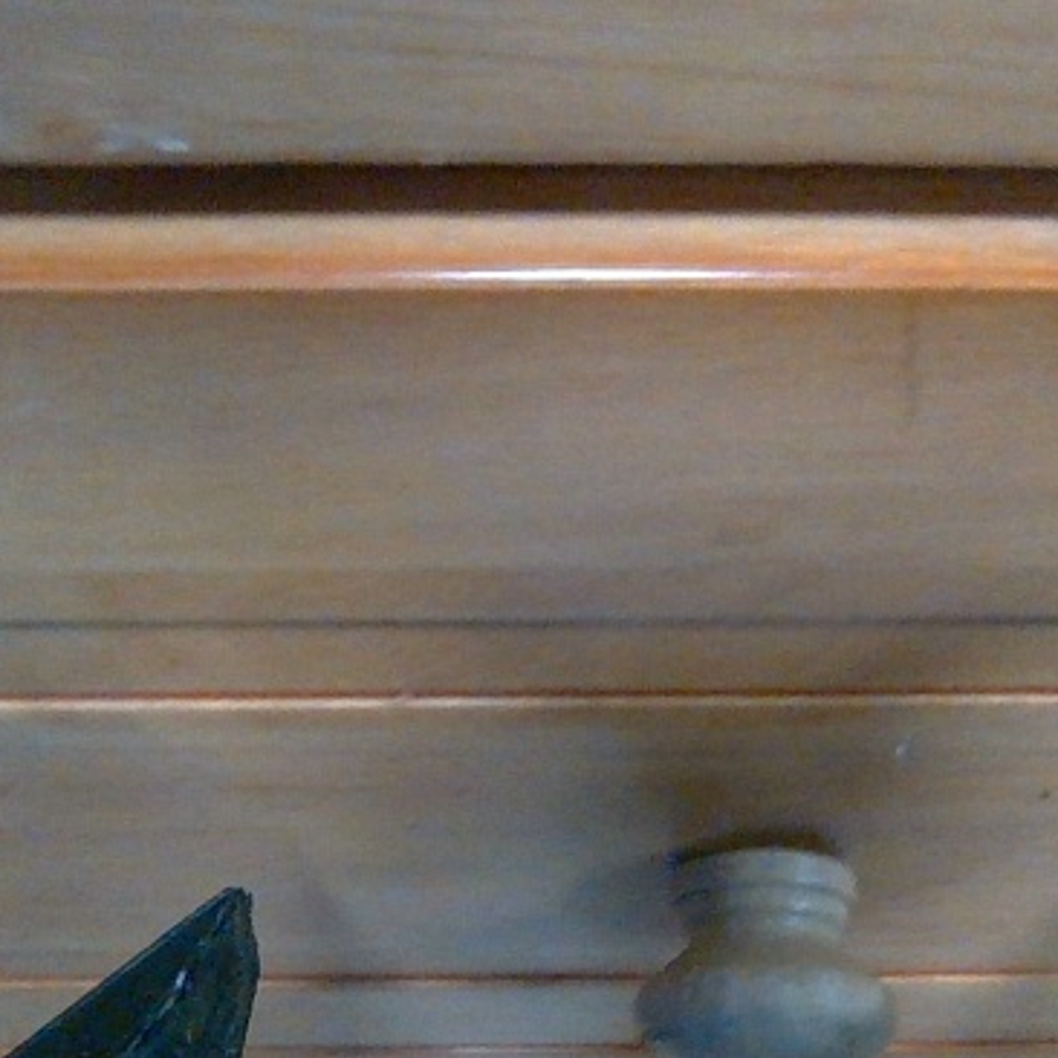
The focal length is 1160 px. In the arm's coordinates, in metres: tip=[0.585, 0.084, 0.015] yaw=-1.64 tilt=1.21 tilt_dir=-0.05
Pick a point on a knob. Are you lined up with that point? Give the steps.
Knob: at (764, 966)
Going straight down, the gripper lands at: (701, 919)
Error right in the image ≈ 0.005 m
Error up in the image ≈ -0.003 m
Image right, in the arm's axes = (cos(yaw), sin(yaw)) = (cos(-1.64), sin(-1.64)) = (-0.069, -0.998)
Image up, in the arm's axes = (-sin(yaw), cos(yaw)) = (0.998, -0.069)
Move = error right · image right + error up · image up = 0.005 · (-0.069, -0.998) + (-0.003) · (0.998, -0.069) = (-0.003, -0.005) m
Target = tip + move = (0.585, 0.084) + (-0.003, -0.005) = (0.582, 0.079) m
Distance to move = √((-0.003)² + (-0.005)²) = 0.006 m
Lined up (within 0.02 m)? 0.006 < 0.02, so yes
